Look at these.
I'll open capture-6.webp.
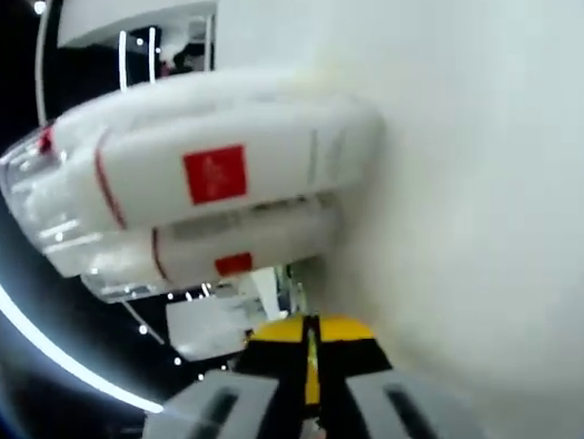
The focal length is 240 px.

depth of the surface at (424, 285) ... 6.1 cm
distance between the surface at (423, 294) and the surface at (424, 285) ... 0.3 cm
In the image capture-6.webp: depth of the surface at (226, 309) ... 405.3 cm
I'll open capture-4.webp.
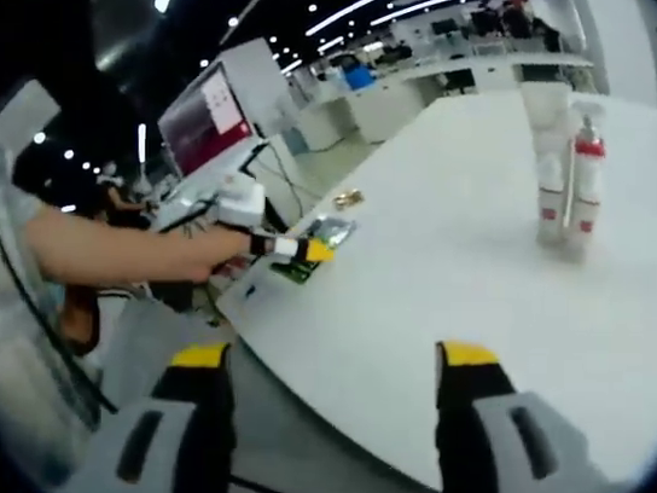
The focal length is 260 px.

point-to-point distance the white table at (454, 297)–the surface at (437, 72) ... 253.0 cm
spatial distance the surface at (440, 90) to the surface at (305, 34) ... 352.4 cm
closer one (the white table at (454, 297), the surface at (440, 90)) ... the white table at (454, 297)
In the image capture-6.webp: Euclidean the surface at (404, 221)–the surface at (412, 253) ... 1.0 cm
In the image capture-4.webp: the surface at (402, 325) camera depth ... 25.8 cm
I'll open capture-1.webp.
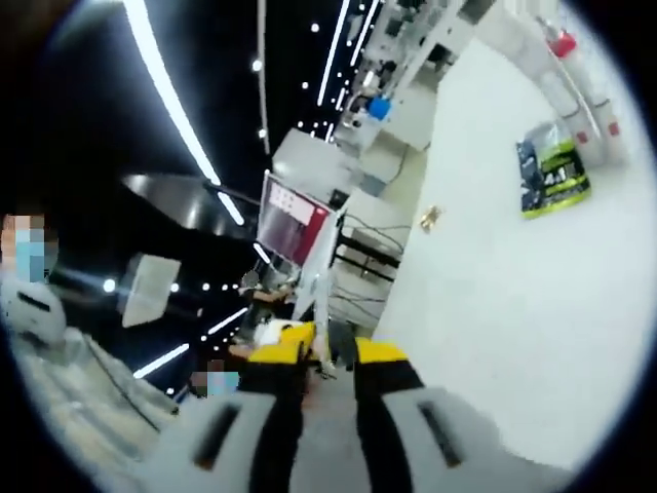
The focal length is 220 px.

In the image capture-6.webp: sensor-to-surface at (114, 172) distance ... 3.9 cm
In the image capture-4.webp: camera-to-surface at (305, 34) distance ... 399.2 cm
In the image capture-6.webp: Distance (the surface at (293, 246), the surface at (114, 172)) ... 7.1 cm
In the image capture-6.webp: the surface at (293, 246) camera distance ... 9.4 cm
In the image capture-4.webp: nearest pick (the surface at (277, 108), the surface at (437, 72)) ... the surface at (437, 72)
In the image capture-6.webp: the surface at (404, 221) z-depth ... 6.5 cm
